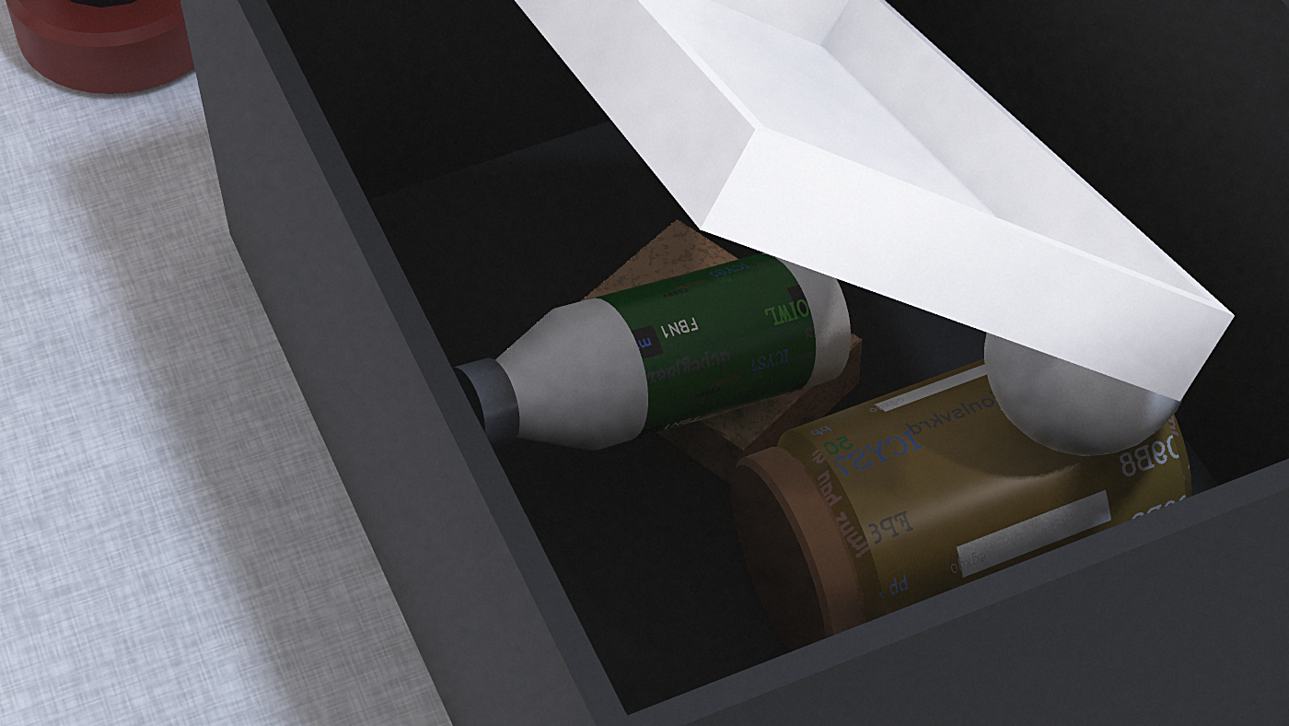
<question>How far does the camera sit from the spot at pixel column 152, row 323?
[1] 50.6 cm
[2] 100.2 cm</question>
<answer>2</answer>
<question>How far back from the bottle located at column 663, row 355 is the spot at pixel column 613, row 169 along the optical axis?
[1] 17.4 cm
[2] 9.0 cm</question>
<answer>1</answer>
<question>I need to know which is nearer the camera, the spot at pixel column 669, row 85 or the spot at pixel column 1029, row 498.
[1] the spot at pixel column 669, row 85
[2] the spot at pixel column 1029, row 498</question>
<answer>1</answer>
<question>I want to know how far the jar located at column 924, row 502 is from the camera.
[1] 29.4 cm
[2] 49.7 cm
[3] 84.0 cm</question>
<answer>3</answer>
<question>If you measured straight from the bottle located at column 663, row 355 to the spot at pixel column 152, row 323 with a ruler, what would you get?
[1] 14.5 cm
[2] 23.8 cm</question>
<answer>2</answer>
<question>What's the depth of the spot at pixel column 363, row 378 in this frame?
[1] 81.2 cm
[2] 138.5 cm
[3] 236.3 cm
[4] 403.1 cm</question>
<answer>1</answer>
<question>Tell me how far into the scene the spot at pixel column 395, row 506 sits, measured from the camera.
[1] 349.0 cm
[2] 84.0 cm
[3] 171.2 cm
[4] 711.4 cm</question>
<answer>2</answer>
